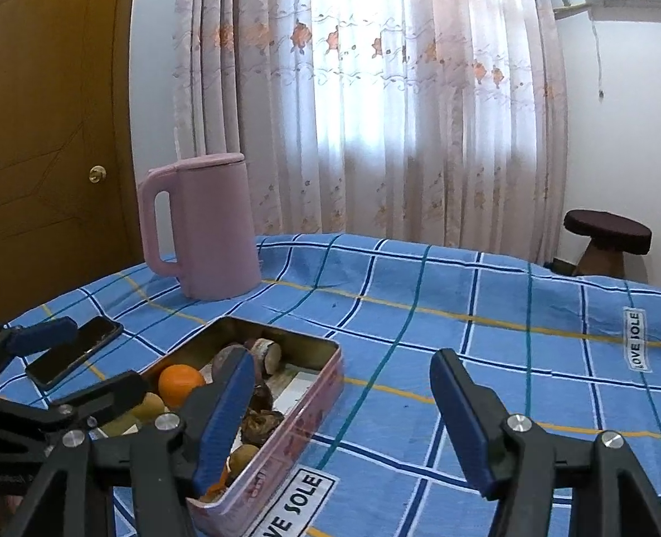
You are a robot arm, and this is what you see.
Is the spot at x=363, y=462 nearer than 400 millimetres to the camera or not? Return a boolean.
True

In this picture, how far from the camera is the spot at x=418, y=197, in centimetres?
Approx. 146.4 centimetres

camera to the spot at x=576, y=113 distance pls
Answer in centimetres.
Approx. 179.3 centimetres

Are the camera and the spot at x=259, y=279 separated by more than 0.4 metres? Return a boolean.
True

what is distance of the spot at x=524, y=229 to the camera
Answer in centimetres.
Approx. 189.6 centimetres

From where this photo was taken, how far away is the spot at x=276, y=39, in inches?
Approx. 39.3 inches

